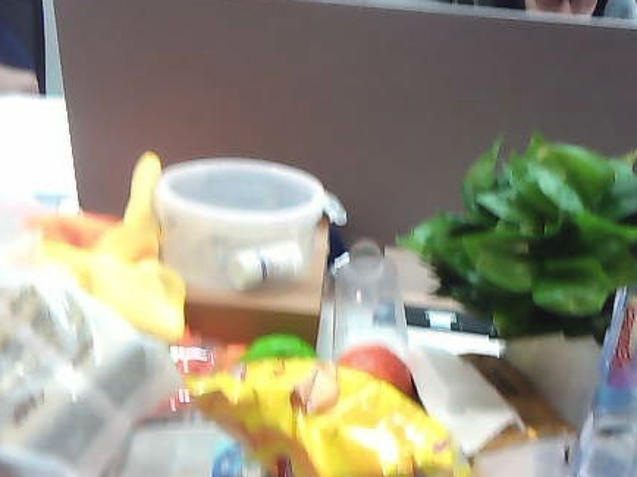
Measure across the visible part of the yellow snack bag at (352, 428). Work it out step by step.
Actual span ≈ 16.4 cm
Opposite edges: (199, 405), (454, 444)
Span in pixels = sqrt((454 - 199)^2 + (444 - 405)^2) = 258 px
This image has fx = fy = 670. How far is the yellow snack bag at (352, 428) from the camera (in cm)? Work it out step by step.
Distance from the camera = focal length * actual span / span in pixels = 670 * 16.4 / 258 = 42.6 cm
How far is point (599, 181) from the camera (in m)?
0.486
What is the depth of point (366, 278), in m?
0.780
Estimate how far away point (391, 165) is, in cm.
80.7
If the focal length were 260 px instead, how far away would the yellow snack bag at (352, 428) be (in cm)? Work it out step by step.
Distance from the camera = focal length * actual span / span in pixels = 260 * 16.4 / 258 = 16.5 cm
